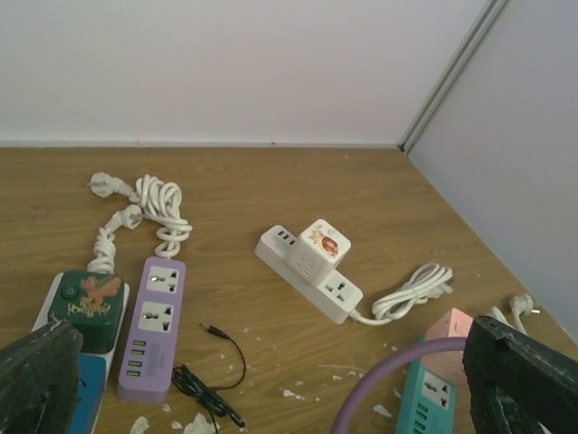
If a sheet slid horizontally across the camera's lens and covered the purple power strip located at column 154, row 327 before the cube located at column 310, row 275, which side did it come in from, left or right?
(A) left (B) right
(A) left
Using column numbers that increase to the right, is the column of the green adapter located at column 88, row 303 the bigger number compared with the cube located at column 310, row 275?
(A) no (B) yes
(A) no
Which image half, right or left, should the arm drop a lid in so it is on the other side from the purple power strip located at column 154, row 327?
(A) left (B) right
(B) right
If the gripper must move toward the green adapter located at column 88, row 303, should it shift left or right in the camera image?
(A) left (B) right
(A) left
